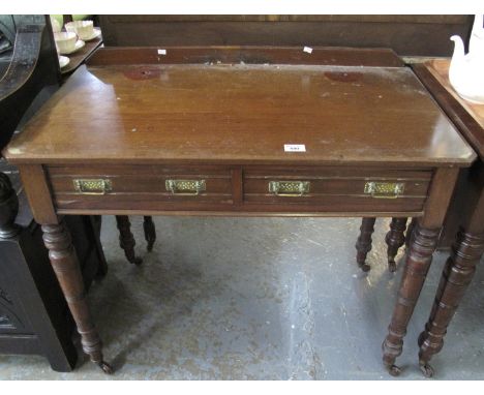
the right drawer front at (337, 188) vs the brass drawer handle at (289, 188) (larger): right drawer front
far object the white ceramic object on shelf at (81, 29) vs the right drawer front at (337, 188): white ceramic object on shelf
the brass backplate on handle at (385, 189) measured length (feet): 0.3
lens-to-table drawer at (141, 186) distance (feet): 5.2
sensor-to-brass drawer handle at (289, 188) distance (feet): 5.2
